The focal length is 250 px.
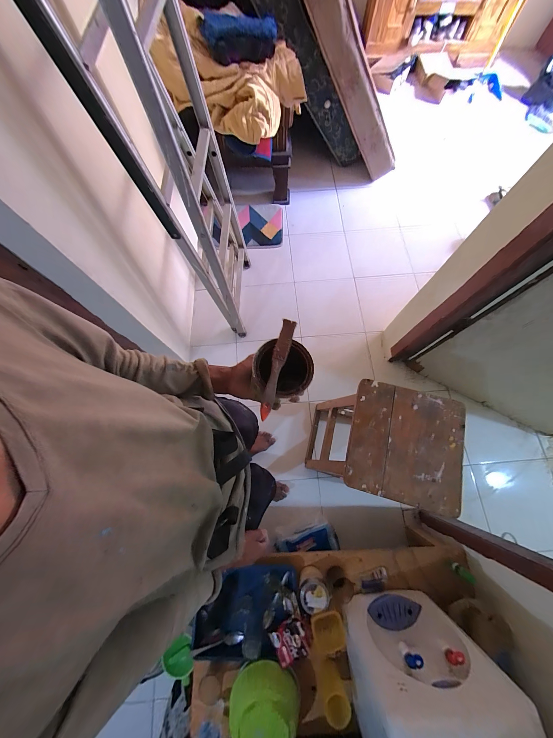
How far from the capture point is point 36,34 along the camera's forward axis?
48.0 centimetres

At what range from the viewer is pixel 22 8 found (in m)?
0.45

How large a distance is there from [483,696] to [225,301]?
1.43 meters

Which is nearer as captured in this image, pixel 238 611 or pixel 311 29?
pixel 238 611

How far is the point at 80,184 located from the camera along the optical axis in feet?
2.17

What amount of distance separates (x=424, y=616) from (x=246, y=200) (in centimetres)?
249.3

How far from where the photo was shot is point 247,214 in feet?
5.64

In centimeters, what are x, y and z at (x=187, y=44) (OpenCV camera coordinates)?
(-26.6, -96.5, 73.3)

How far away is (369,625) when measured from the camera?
74.6cm

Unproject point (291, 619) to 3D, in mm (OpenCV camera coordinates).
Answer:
(50, 815, 801)

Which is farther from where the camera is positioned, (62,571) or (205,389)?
(205,389)

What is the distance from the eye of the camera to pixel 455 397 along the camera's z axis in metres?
1.35

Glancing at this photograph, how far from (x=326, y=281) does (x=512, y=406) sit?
47.25 inches

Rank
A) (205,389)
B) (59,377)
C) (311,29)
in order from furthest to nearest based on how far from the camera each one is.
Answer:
(311,29) → (205,389) → (59,377)

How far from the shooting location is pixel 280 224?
1.67 m

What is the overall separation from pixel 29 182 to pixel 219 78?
1.02m

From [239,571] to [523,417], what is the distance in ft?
5.04

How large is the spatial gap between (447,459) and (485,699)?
48.5 centimetres

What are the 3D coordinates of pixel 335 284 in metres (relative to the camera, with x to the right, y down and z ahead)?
(0.378, -0.535, 1.568)

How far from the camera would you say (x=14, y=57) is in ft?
1.64

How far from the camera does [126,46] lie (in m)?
0.49

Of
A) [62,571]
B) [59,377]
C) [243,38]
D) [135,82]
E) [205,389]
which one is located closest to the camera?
[62,571]

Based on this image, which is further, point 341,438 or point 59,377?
point 341,438
